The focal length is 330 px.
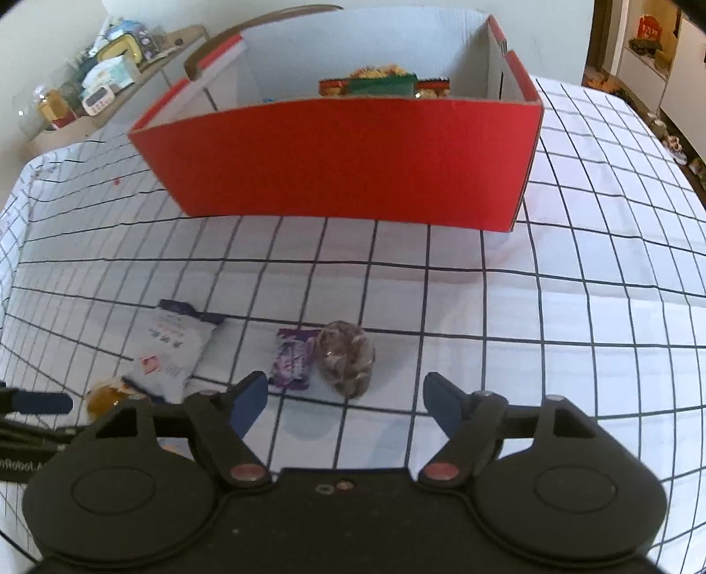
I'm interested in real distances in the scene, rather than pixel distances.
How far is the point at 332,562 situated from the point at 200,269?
0.249 metres

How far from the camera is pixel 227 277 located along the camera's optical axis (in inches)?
9.33

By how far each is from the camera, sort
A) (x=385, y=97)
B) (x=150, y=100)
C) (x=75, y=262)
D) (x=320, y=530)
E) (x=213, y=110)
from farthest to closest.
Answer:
(x=150, y=100), (x=75, y=262), (x=213, y=110), (x=385, y=97), (x=320, y=530)

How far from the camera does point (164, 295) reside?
0.243 metres

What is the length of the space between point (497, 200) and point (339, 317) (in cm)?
12.6

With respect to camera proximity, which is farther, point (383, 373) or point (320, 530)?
point (383, 373)

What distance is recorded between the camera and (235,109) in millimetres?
156

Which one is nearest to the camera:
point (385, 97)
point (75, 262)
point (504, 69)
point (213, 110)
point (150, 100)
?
point (385, 97)

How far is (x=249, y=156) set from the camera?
19.5cm

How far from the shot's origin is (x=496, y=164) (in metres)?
0.158

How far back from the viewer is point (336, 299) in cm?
21.2

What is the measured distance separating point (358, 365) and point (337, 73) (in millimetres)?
330

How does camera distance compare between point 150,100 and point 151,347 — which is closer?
point 151,347

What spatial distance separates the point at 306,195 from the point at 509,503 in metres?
0.219

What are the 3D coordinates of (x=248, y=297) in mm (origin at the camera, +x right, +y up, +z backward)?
(-70, 2, -226)

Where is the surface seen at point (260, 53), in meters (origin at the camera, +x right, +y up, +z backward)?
(-0.101, 0.289, -0.295)

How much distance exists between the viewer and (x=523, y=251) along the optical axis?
0.204 meters

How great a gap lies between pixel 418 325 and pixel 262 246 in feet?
0.430

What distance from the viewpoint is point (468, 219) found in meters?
0.210

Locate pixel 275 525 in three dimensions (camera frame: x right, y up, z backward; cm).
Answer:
(-1.2, -3.6, -4.3)

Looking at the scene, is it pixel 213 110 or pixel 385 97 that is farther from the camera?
pixel 213 110

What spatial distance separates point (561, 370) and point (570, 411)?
0.116 metres

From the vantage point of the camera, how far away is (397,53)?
27.6 centimetres
